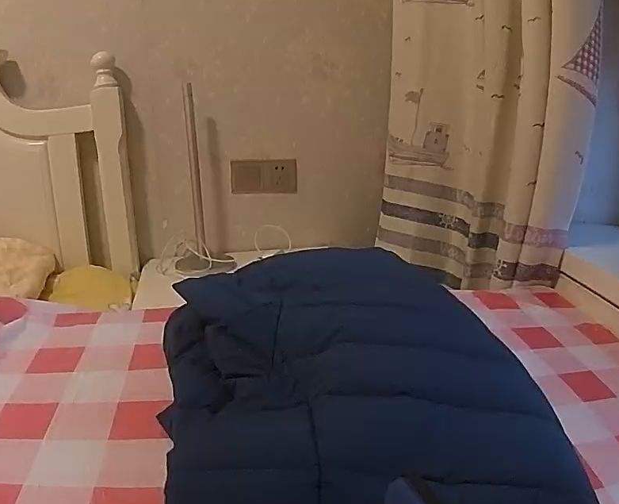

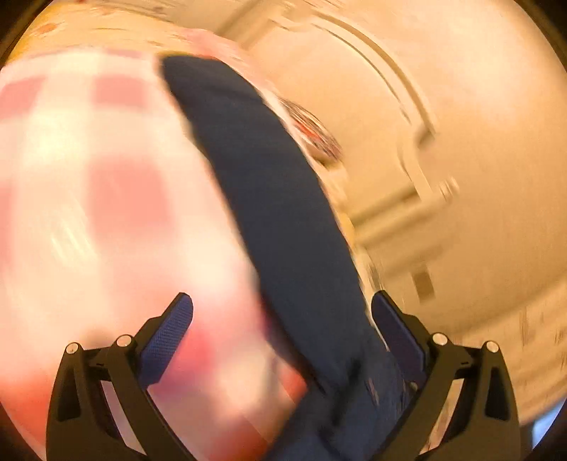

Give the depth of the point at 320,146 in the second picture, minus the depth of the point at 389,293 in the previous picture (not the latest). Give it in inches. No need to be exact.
13 in
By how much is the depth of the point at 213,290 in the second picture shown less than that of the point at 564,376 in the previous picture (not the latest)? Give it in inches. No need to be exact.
13 in
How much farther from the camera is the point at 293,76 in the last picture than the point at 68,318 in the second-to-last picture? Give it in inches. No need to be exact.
18 in
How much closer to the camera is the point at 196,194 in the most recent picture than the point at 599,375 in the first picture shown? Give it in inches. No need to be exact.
13 in
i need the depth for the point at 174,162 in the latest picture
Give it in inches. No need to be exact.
6 in
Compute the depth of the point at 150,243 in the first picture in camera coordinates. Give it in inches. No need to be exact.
49 in
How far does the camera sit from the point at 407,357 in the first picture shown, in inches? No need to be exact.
11 in
